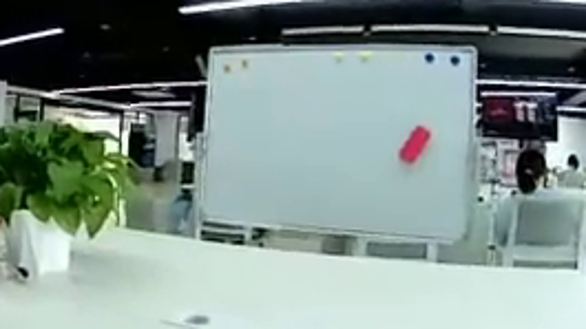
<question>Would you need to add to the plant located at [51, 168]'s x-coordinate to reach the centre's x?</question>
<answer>yes</answer>
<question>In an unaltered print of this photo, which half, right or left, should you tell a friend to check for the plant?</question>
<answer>left</answer>
